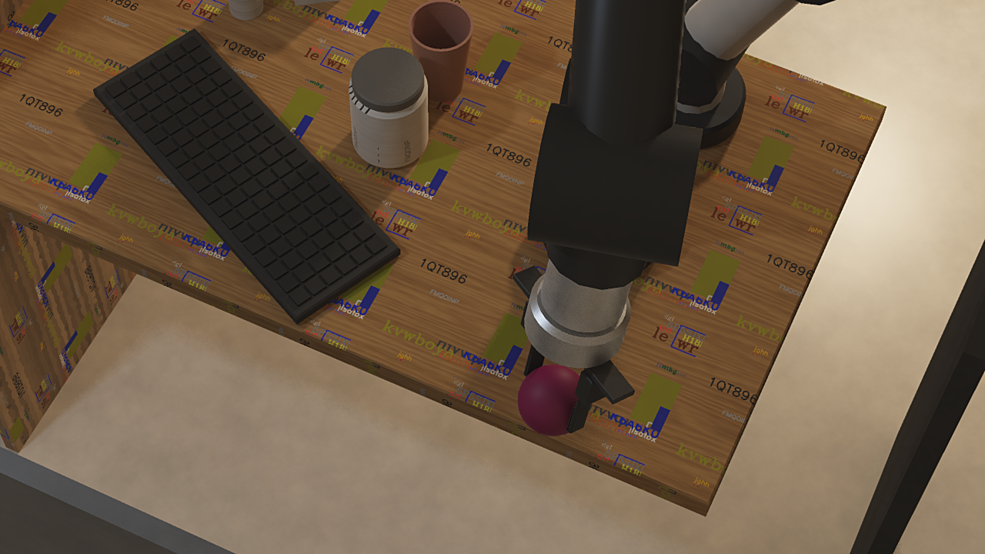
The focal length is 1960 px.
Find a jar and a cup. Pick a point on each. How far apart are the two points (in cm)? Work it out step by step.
Jar: pixel (388, 108), depth ≈ 193.8 cm
Cup: pixel (442, 45), depth ≈ 206.8 cm
Difference in the image plane ≈ 9.2 cm
Depth difference = 206.8 - 193.8 = 13.0 cm
Distance = √(difference in the image plane² + depth difference²) = √(9.2² + 13.0²) = 15.9 cm
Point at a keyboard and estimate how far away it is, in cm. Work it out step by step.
Location: (247, 175)
Edge pixels: (199, 213), (291, 132)
Size in pixels = √((291 - 199)² + (213 - 132)²) = 123 px
Real size ≈ 13.2 cm
Depth = focal length × real size / size in pixels = 1960 × 13.2 / 123 = 210.3 cm
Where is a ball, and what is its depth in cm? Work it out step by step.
Location: (548, 398)
Edge pixels: (518, 391), (575, 406)
Size in pixels = √((575 - 518)² + (406 - 391)²) = 59 px
Real size ≈ 4.6 cm
Depth = focal length × real size / size in pixels = 1960 × 4.6 / 59 = 152.8 cm
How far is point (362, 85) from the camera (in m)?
1.944
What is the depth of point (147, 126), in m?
2.030
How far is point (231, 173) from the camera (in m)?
2.002
